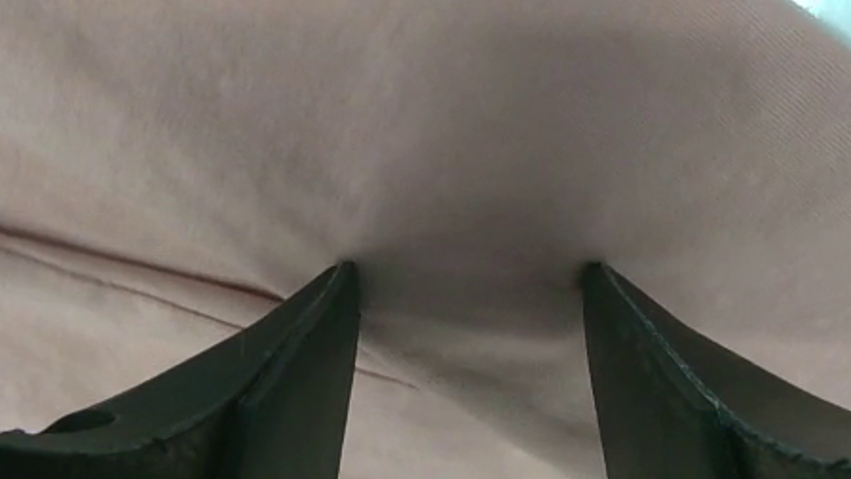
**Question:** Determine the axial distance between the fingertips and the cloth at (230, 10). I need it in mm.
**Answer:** 22 millimeters.

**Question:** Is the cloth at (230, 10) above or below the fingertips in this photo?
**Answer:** Above.

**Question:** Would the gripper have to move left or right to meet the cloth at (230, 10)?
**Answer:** Left.

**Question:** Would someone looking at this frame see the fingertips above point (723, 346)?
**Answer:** Yes.

